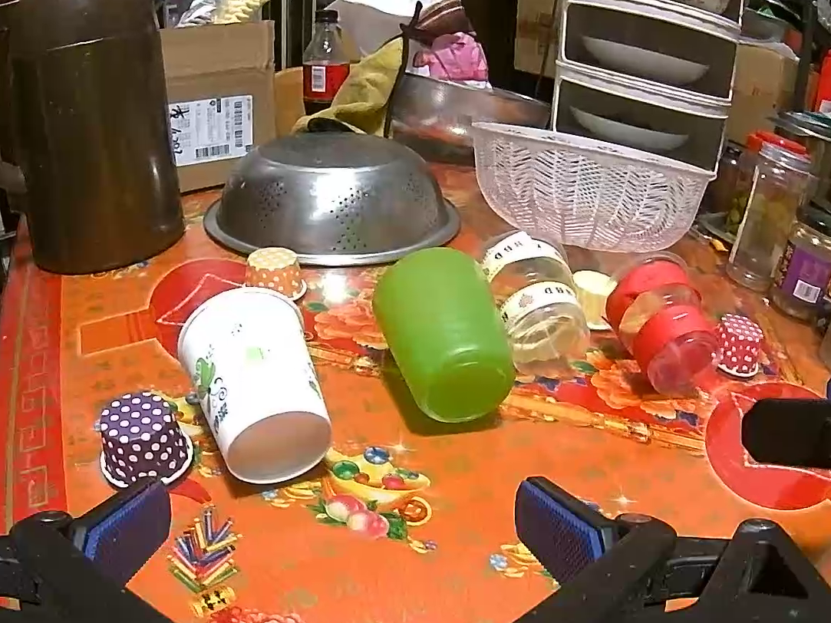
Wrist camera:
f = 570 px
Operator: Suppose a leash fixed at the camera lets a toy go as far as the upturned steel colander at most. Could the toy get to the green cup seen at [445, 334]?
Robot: Yes.
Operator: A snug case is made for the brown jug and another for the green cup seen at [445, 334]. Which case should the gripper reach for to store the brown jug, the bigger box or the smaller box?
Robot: The bigger box.
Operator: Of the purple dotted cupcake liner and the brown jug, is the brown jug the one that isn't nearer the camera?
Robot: Yes.
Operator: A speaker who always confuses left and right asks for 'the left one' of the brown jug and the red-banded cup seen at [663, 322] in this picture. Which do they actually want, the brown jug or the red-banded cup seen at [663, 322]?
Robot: The red-banded cup.
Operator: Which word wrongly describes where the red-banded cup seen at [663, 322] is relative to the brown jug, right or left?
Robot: Left.
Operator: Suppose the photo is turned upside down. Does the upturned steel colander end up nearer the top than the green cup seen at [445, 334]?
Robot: No.
